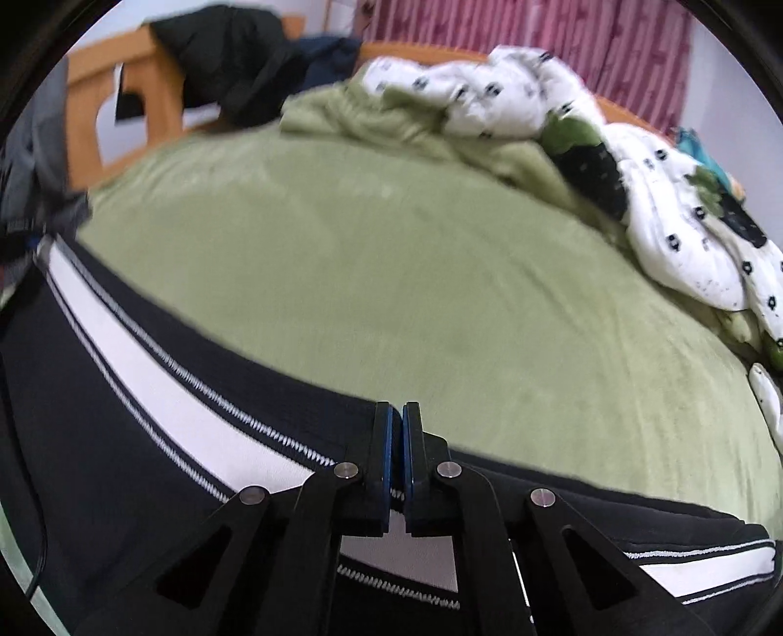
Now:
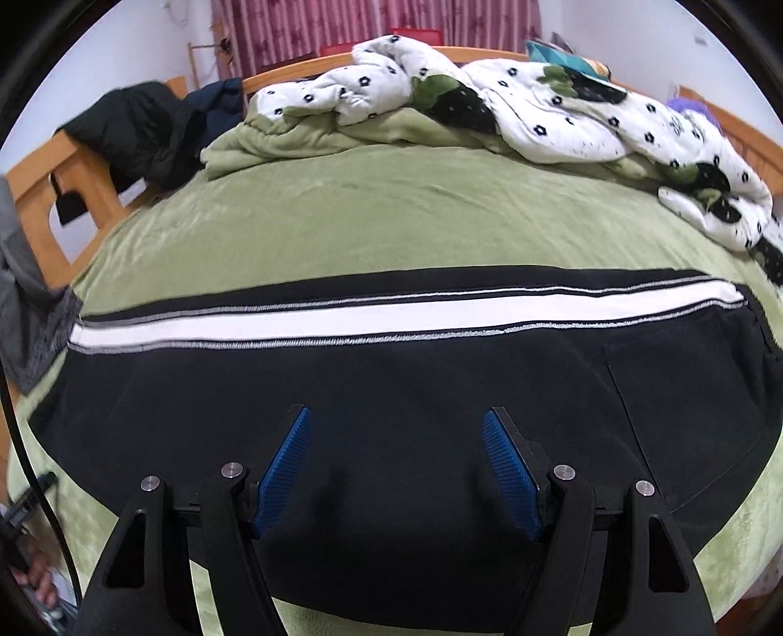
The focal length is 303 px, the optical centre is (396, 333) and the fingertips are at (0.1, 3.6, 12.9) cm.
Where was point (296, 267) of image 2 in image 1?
[281, 321]
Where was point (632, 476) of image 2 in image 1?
out of view
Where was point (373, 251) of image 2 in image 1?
[398, 352]
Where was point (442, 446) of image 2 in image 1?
out of view
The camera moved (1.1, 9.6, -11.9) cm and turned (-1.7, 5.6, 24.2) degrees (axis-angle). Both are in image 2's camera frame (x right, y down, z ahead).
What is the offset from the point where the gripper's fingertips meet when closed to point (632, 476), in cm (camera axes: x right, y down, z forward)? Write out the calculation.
In image 1: out of view, so can't triangulate
Depth ≈ 13.6 cm
Right of the camera ≈ 15.5 cm
Down from the camera ≈ 9.4 cm
From the fingertips = (right, down, depth) - fingertips = (15.5, 9.4, 13.6) - (0.1, 3.6, 12.9) = (15.4, 5.8, 0.7) cm
Would closing now pinch that exact spot? no
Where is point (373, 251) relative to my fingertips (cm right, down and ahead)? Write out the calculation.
In image 1: (398, 352)
Lens distortion: small
Corrected for the turn = (398, 352) rotated by (1.7, -5.6, -24.2) degrees = (375, 347)
Shift in y = 347 - 251 = 96 px
Pixels from centre = 347 - 333 = 14 px
Depth = (focal length · move down - pixels from centre · move ahead) / shift = (303 · 9.6 - 14 · (-11.9)) / 96 = (2908.8 - (-166.6)) / 96 = 3075.4 / 96 = 32.0 cm
Right of the camera ≈ -2.6 cm
Down from the camera ≈ -8.9 cm
From the fingertips = (right, down, depth) - fingertips = (-2.6, -8.9, 32.0) - (0.1, 3.6, 12.9) = (-2.7, -12.5, 19.1) cm
Would closing now pinch that exact spot? no
